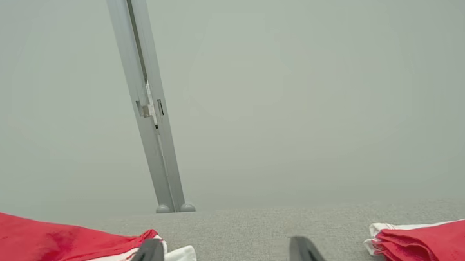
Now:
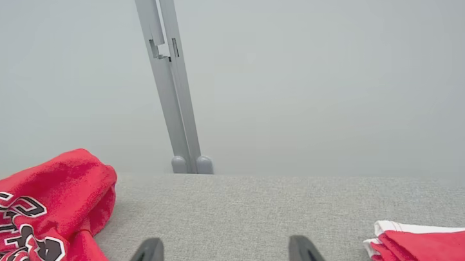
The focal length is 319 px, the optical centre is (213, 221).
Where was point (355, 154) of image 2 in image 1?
[326, 193]
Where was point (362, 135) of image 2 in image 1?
[331, 175]
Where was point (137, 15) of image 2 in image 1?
[125, 80]
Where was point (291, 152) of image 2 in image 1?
[269, 194]
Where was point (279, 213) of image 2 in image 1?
[281, 231]
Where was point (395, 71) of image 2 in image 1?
[352, 119]
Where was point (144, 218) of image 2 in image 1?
hidden
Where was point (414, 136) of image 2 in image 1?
[374, 173]
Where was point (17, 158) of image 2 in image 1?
out of view
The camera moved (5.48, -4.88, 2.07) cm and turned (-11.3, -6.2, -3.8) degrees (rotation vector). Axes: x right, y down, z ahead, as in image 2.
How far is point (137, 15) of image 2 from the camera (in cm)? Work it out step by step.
In image 1: (125, 80)
Lens distortion: small
Without the rotation = (125, 80) rotated by (11.3, 6.2, 3.8) degrees = (166, -4)
Parallax in x = 166 − 137 = 29 px
Pixels from centre = 166 − 213 = -47 px
Depth = (focal length × move right − pixels from centre × move ahead) / parallax = (319 × 5.48 − (-47) × 2.07) / 29 = (1748.12 − (-97.29)) / 29 = 1845.41 / 29 = 63.6 cm
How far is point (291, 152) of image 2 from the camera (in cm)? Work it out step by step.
In image 1: (269, 194)
Lens distortion: small
Without the rotation = (269, 194) rotated by (11.3, 6.2, 3.8) degrees = (312, 132)
Parallax in x = 312 − 291 = 21 px
Pixels from centre = 312 − 213 = 99 px
Depth = (focal length × move right − pixels from centre × move ahead) / parallax = (319 × 5.48 − 99 × 2.07) / 21 = (1748.12 − 204.93) / 21 = 1543.19 / 21 = 73.5 cm
